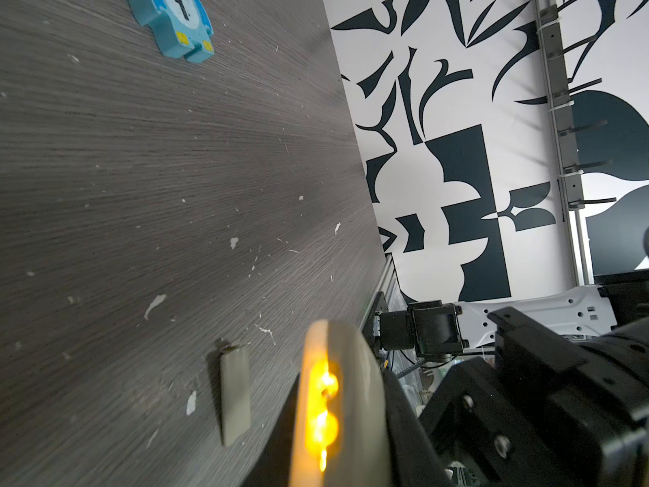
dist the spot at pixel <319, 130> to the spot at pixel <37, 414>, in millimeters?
422

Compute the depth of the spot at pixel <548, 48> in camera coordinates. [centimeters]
51.7

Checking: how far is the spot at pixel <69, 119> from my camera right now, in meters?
0.141

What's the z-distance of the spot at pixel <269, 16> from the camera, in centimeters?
35.6

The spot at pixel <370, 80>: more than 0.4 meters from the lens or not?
Yes.

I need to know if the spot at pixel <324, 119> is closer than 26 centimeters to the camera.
No.

